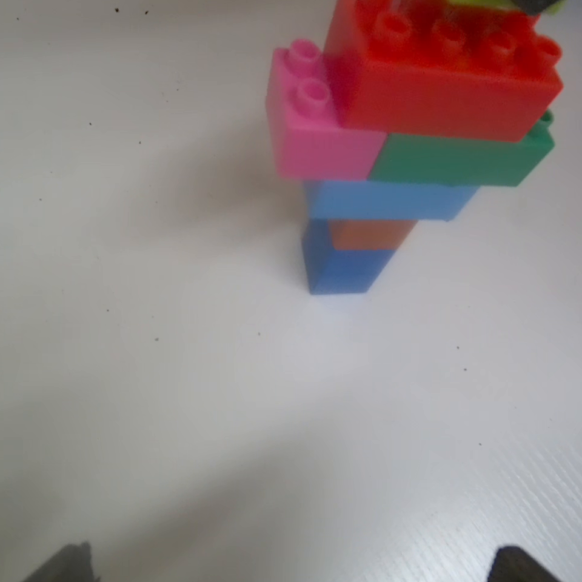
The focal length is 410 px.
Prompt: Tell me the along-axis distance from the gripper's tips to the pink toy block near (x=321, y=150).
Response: Roughly 6.6 centimetres.

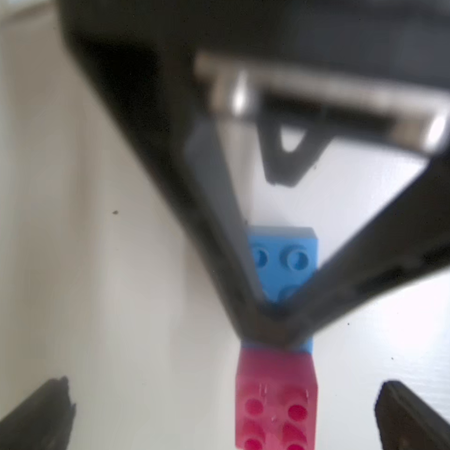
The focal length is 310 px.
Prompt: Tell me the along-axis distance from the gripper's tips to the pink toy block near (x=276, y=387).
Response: Roughly 1.3 centimetres.

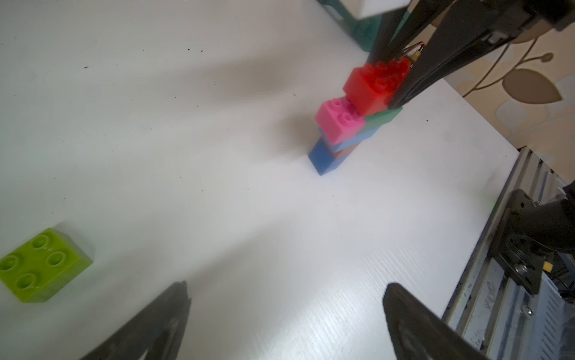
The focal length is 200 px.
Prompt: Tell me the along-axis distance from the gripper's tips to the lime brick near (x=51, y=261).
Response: Roughly 3.3 centimetres.

